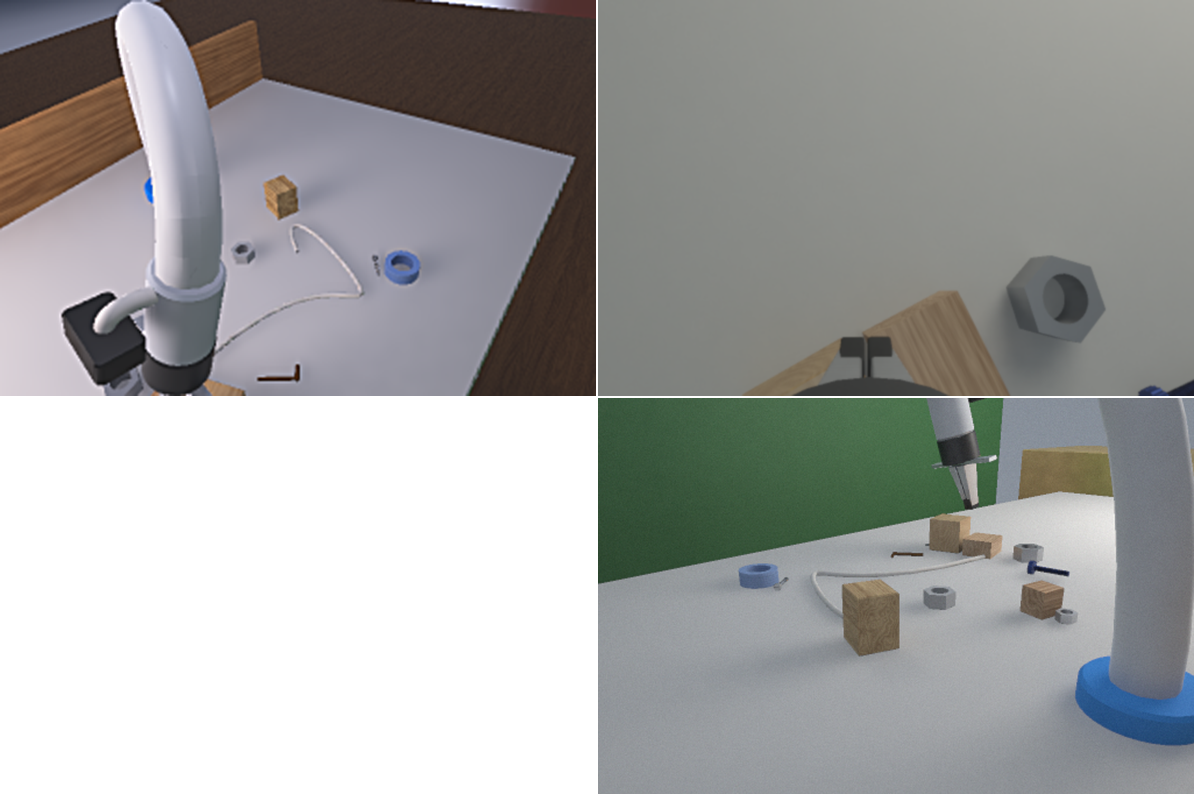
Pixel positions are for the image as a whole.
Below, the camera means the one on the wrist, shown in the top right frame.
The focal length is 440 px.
### gripper pushed 0.028 m where it points... still short of the bolt?
yes

### Advance the TCP 0.2 m along its approach direction: would it remain short of the nut?
no

### Which way is the block at (941, 347) from the fingertips, left or right, and how far? A rough figure will do.
right by 0.03 m

### Check: the bolt lies to the left of the end effector?
no

### Give the along-axis distance from the fingertip plane to the block at (941, 347). A rough figure will do.
0.04 m

### In the image from the wrist camera, what shift lines the gripper up on the nut? A rough figure will do.
right by 0.11 m; up by 0.00 m

